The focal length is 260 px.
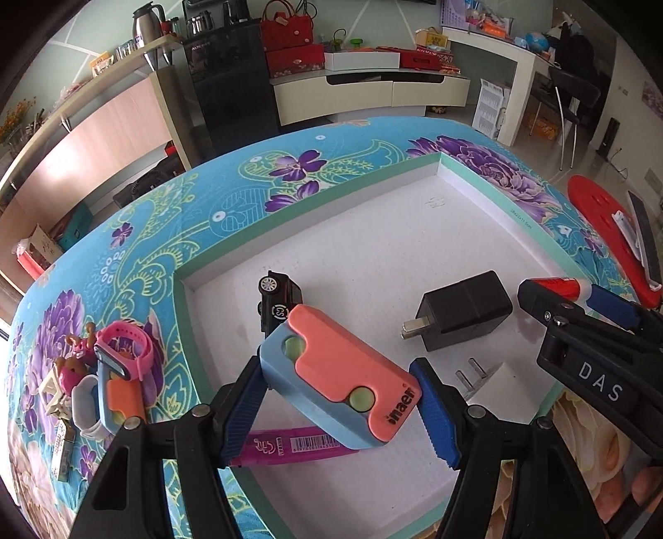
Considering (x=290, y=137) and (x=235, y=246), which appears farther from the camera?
(x=290, y=137)

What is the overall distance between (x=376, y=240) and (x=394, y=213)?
3.9 cm

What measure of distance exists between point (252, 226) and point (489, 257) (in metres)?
0.203

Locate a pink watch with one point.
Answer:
[124,348]

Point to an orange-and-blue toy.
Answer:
(120,398)

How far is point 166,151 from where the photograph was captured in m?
0.977

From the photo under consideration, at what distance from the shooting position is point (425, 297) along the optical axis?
13.8 centimetres

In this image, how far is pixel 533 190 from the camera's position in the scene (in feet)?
0.801

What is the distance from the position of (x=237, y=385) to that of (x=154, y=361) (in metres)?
0.141

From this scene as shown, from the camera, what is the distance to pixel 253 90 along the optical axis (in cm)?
81.0

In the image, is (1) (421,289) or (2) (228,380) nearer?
(2) (228,380)

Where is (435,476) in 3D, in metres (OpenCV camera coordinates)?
(0.060, 0.112, 0.117)

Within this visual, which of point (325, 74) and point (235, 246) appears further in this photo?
point (325, 74)

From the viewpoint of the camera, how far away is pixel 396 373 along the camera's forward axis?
0.326 ft

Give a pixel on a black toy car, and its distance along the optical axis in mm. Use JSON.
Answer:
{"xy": [278, 299], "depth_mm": 151}

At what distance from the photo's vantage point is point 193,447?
0.180 feet

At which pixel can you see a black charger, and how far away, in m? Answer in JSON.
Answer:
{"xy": [464, 315], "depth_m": 0.128}

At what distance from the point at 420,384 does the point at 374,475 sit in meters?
0.074

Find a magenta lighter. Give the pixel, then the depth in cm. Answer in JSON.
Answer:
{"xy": [286, 448], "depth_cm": 11.1}

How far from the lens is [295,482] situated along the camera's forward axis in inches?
4.75

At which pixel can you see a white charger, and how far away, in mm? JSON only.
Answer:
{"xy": [502, 382], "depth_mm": 118}

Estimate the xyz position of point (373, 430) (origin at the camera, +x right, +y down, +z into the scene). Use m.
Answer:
(0.014, 0.054, 0.088)

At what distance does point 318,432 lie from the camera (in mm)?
122
